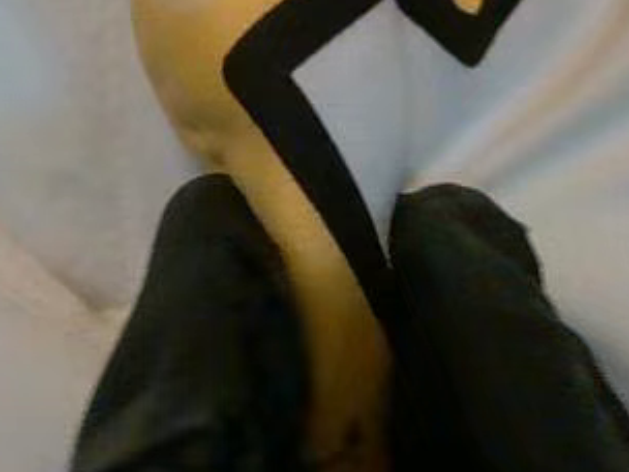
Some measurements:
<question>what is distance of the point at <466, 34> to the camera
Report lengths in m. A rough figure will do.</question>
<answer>0.11 metres.</answer>
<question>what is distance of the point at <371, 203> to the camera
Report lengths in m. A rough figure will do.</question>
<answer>0.08 metres.</answer>
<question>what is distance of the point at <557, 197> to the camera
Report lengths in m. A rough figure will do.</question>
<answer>0.10 metres.</answer>
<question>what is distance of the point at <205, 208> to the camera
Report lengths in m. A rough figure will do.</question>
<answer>0.08 metres.</answer>
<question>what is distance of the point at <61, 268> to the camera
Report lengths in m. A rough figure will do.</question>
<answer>0.11 metres.</answer>
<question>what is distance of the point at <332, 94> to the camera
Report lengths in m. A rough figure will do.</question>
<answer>0.08 metres.</answer>
